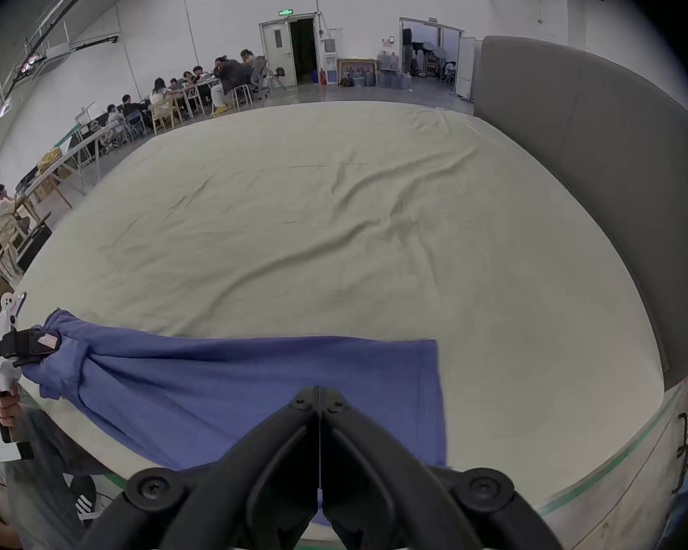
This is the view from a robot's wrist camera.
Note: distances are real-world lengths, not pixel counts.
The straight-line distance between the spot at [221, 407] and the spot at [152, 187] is 68.4 centimeters.
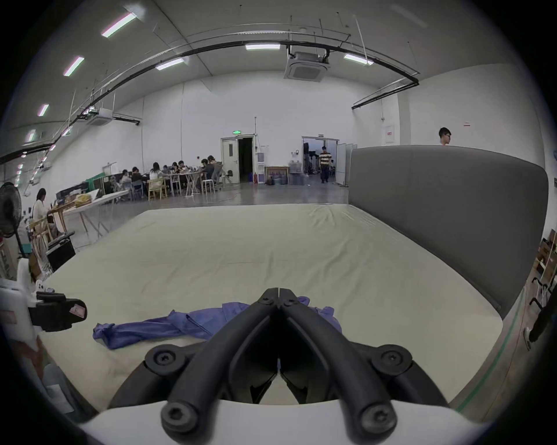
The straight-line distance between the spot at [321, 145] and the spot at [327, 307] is 806.4 centimeters.
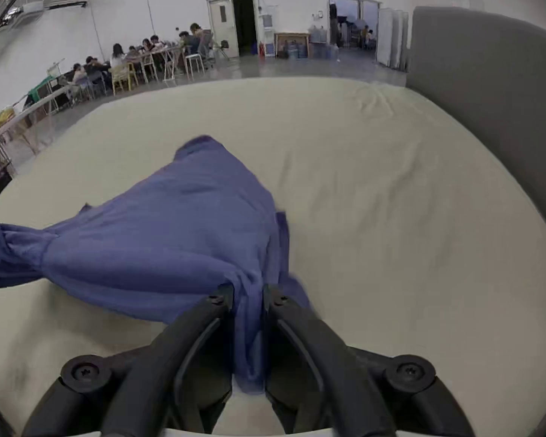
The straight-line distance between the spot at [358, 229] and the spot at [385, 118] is 47.8 centimeters.
